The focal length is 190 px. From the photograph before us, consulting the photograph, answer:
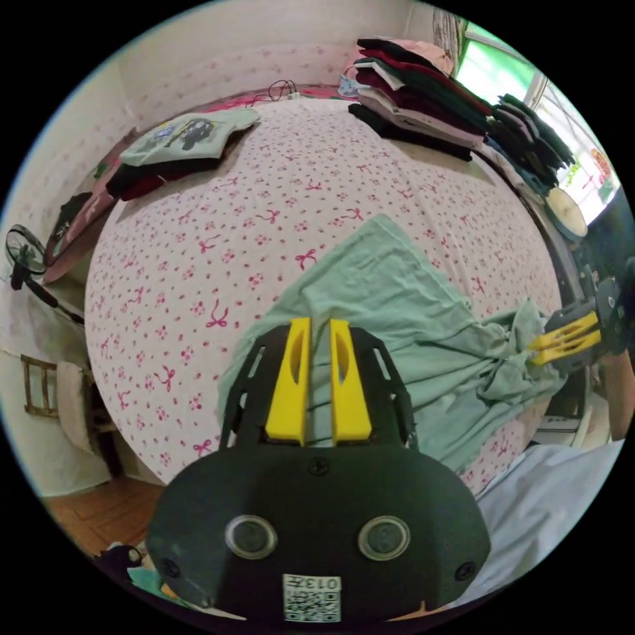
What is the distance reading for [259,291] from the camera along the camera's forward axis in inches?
7.76

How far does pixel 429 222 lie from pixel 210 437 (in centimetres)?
41.5

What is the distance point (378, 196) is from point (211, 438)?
39.9 cm

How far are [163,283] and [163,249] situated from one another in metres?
0.06

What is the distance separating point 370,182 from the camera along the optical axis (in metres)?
0.26

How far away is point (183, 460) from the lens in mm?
140

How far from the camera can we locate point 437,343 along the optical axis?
0.634 ft

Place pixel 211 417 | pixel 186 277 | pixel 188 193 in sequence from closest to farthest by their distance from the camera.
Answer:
1. pixel 211 417
2. pixel 186 277
3. pixel 188 193

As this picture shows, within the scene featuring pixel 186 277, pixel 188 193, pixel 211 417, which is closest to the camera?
pixel 211 417

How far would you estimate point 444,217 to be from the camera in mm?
253

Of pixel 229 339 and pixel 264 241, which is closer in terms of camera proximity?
pixel 229 339

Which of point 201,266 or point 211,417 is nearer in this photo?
point 211,417

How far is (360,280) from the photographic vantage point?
207 mm

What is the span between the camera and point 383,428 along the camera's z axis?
0.200ft

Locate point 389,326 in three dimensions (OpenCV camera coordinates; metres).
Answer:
(0.076, 0.005, 0.196)

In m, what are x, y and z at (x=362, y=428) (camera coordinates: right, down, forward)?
(0.016, 0.040, 0.062)

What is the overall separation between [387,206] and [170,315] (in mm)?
340

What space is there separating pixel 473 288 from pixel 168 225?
1.615 feet

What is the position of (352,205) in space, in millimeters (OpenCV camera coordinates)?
(47, -171, 242)

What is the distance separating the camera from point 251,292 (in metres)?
0.20

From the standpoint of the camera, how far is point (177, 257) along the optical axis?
8.10 inches

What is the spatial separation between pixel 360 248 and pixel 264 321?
14.5cm

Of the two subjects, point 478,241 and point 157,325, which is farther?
point 478,241
